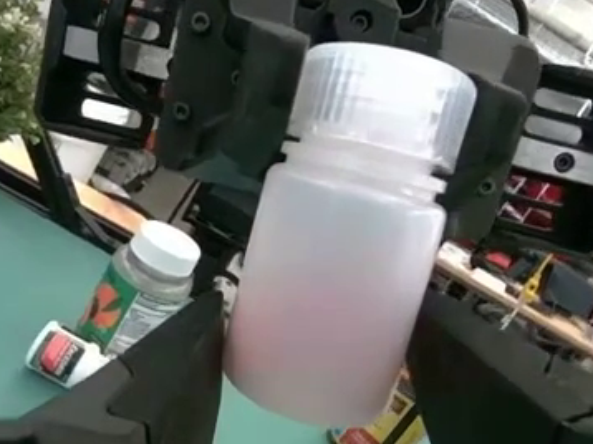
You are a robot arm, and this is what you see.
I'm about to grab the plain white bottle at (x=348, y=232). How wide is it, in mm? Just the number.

31

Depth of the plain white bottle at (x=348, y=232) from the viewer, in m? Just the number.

0.084

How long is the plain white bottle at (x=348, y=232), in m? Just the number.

0.062

